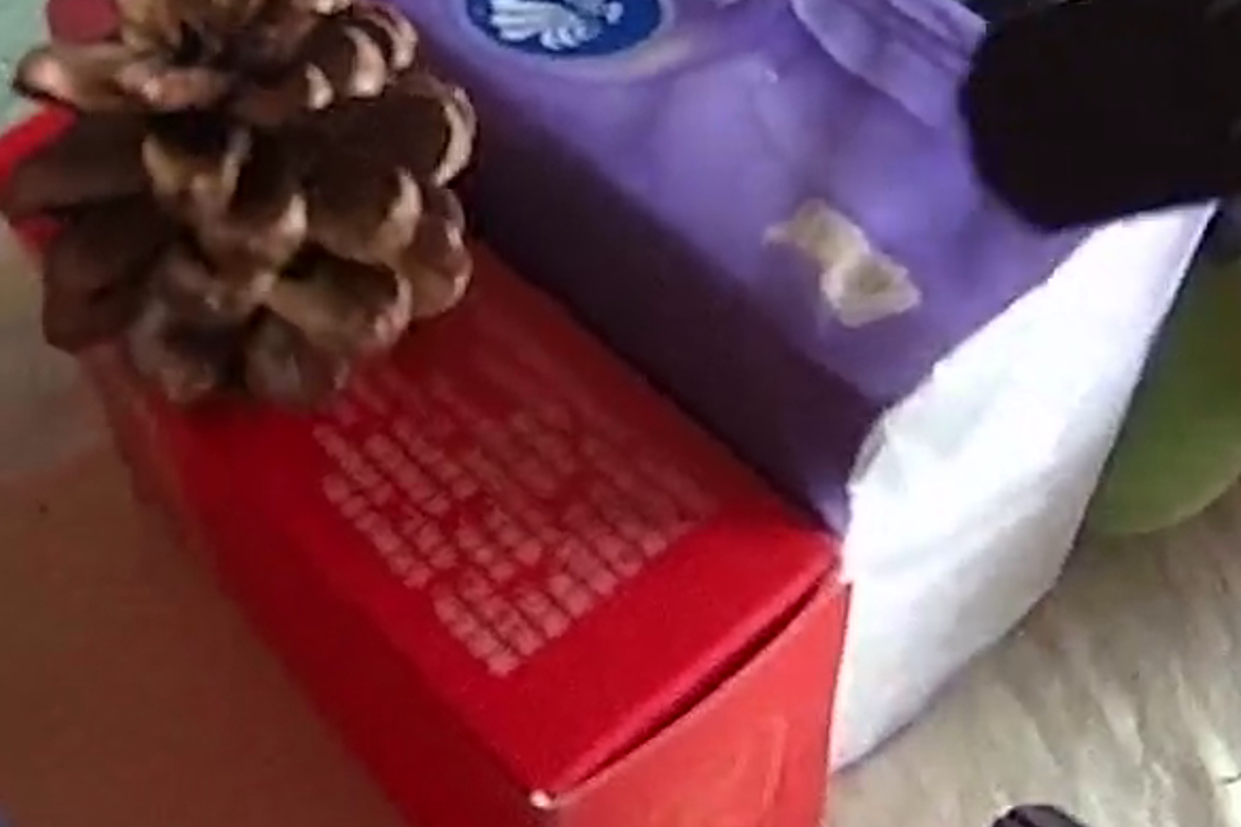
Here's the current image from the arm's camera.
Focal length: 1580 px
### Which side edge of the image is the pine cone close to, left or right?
left

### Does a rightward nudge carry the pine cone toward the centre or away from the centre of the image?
toward the centre

